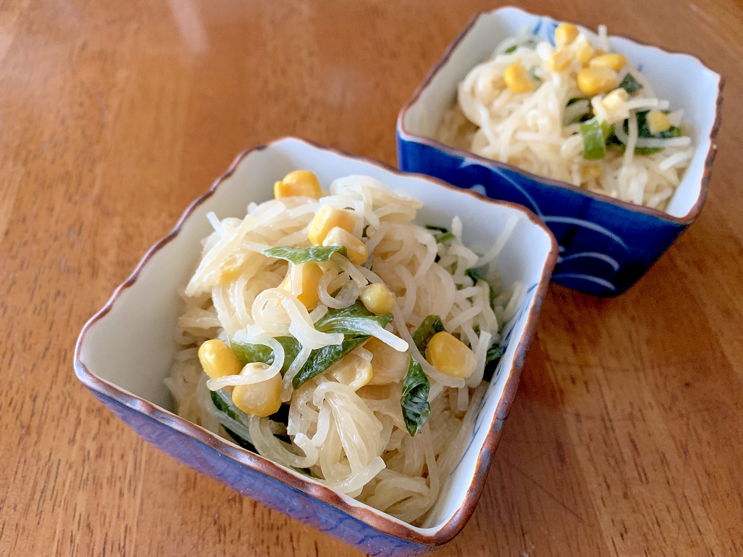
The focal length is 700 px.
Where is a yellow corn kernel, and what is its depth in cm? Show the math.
Pixel: (258, 393)
Edge pixels: (257, 416), (260, 361)
Apparent size = √((260 - 257)² + (416 - 361)²) = 55 px
Actual size ≈ 1.1 cm
Depth = focal length × actual size / apparent size = 700 × 1.1 / 55 = 14.0 cm
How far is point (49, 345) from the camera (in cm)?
18.8
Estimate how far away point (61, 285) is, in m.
0.201
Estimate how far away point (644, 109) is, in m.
0.203
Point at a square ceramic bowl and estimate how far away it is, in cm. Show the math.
Pixel: (564, 205)
Edge pixels: (414, 92), (695, 214)
Apparent size = √((695 - 414)² + (214 - 92)²) = 306 px
Actual size ≈ 8.3 cm
Depth = focal length × actual size / apparent size = 700 × 8.3 / 306 = 19.0 cm
